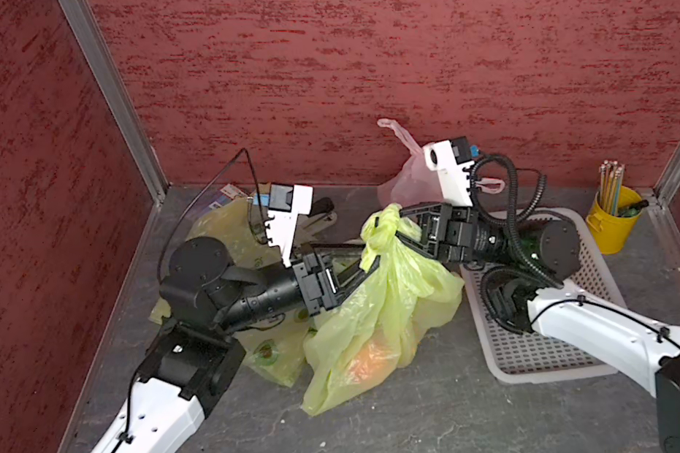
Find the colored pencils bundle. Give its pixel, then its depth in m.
(611, 172), 1.024 m
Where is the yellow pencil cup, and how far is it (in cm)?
(614, 234), 107.1 cm
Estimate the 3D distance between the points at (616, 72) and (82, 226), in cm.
104.9
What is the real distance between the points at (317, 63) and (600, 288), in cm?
67.7
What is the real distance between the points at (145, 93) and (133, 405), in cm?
77.7
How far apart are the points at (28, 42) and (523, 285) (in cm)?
82.5
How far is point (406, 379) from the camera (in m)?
0.939
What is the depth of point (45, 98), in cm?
86.7
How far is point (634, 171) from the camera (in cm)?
122.7
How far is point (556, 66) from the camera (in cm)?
101.6
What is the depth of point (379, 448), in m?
0.865
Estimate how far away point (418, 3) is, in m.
0.920
